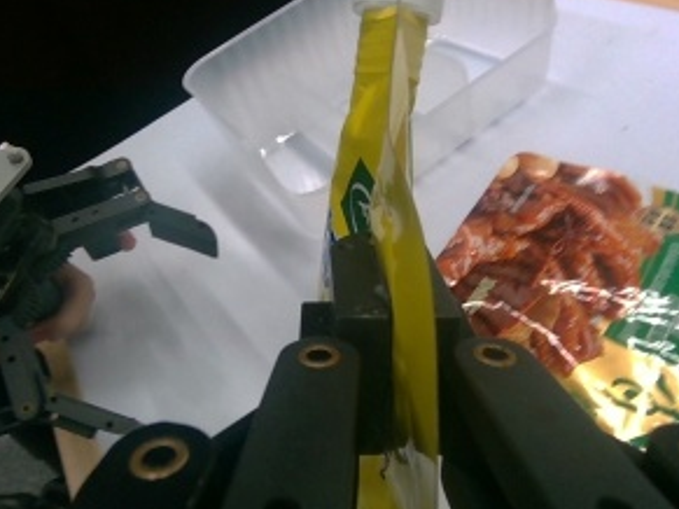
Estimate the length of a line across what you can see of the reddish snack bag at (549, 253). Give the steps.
True span: about 8.9 cm
Edges: (475, 209), (609, 288)
Span in pixels = sqrt((609 - 475)^2 + (288 - 209)^2) = 156 px
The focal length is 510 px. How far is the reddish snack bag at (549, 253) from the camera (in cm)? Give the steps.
Depth = focal length * true span / span in pixels = 510 * 8.9 / 156 = 29.1 cm
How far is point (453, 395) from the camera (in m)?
0.072
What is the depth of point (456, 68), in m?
0.382
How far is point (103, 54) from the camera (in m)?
1.182
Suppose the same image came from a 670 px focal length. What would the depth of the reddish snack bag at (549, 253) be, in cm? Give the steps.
Depth = focal length * true span / span in pixels = 670 * 8.9 / 156 = 38.2 cm
